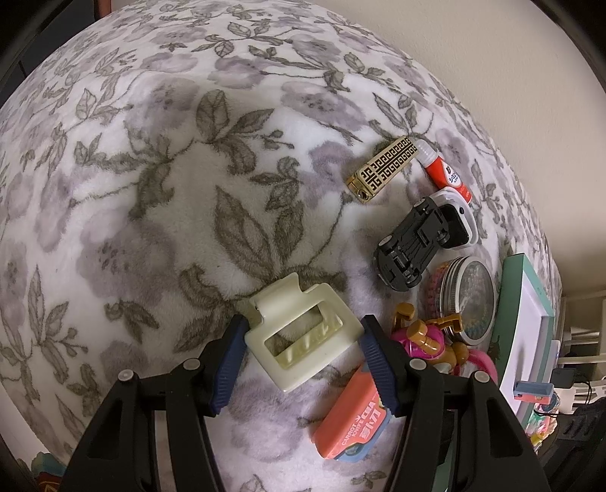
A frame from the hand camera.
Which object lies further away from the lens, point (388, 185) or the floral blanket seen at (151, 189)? point (388, 185)
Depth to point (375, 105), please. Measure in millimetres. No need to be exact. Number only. 184
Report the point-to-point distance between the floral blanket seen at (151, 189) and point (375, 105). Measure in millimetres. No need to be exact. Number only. 208
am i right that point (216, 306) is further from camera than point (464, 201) No.
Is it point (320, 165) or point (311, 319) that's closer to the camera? point (311, 319)
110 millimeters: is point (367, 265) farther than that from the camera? Yes.
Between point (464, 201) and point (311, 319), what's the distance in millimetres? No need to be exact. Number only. 169
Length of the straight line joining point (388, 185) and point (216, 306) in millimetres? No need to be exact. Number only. 148
